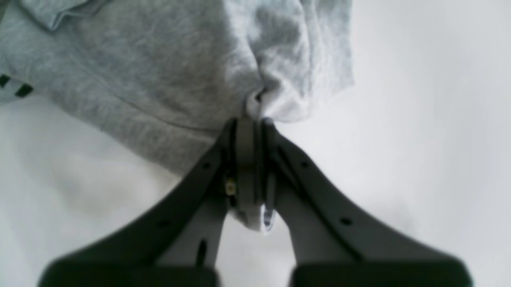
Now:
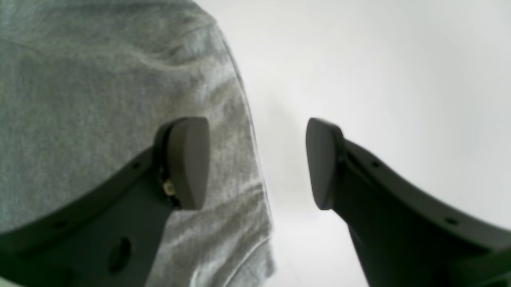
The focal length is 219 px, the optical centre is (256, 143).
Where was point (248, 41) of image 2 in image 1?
out of view
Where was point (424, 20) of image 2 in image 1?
out of view
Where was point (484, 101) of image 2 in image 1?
out of view
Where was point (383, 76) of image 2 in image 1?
out of view
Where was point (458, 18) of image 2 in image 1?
out of view
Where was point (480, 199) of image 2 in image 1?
out of view
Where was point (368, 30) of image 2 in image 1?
out of view
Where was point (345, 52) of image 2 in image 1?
out of view
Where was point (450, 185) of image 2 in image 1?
out of view
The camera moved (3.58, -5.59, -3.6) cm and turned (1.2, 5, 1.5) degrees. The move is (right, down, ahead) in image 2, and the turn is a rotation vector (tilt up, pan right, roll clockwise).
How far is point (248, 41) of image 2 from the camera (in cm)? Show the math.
In image 1: out of view, so can't triangulate
Depth by eye ~ 18.1 cm
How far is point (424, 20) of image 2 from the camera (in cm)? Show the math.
In image 1: out of view, so can't triangulate
Depth by eye ~ 18.0 cm
